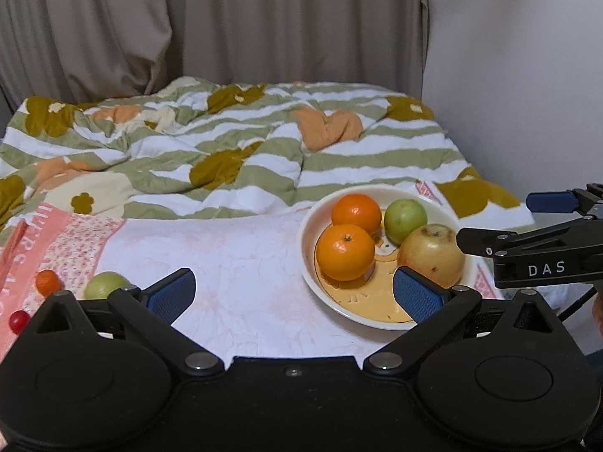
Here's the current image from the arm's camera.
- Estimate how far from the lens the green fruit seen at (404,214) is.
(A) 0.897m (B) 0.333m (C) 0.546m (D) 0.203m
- B
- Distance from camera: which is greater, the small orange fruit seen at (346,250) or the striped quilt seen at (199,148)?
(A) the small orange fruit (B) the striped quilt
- B
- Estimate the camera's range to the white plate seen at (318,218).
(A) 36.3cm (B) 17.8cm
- A
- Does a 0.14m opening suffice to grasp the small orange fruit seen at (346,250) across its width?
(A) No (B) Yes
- B
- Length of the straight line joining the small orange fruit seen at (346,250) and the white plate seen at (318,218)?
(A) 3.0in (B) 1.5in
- A
